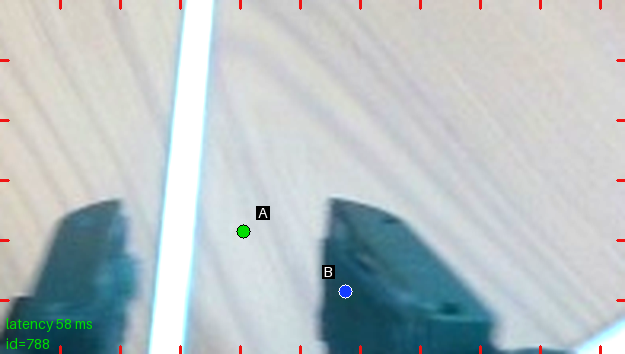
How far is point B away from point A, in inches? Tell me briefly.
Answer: Best guess: 3.1 inches.
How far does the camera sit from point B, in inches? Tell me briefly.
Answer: It's 3.5 inches away.
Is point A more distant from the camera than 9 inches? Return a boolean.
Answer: false
